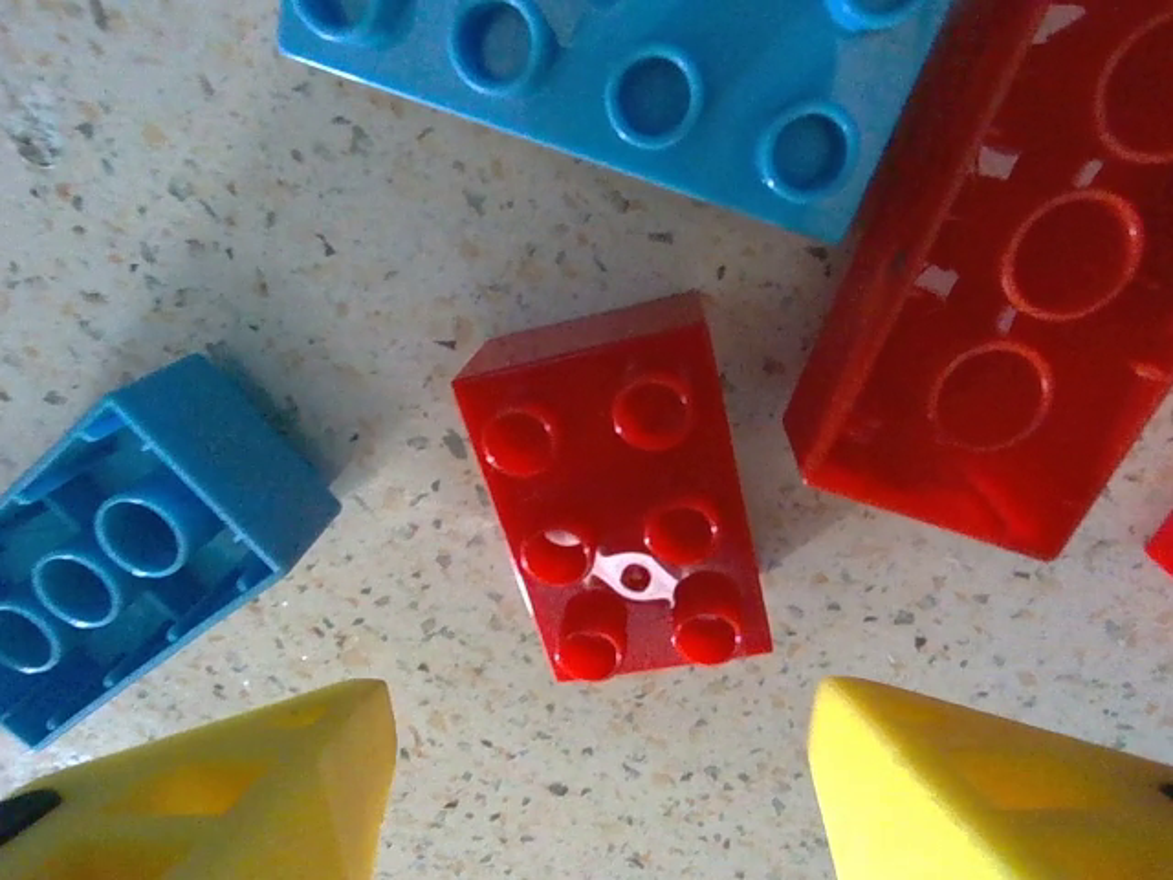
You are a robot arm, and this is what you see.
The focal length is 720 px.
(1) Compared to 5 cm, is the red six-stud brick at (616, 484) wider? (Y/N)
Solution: N.
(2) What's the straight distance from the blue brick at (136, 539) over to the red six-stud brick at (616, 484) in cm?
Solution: 6.9
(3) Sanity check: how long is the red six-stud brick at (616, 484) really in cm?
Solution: 4.9
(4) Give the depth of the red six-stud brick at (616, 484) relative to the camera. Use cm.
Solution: 8.9
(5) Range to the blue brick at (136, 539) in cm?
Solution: 10.0
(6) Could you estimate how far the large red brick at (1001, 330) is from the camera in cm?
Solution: 7.5
